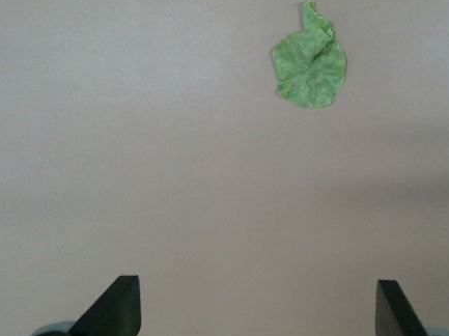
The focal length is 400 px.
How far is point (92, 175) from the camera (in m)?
0.618
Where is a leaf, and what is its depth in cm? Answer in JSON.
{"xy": [309, 59], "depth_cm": 58.3}
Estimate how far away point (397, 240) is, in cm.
62.6
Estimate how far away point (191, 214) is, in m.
0.625
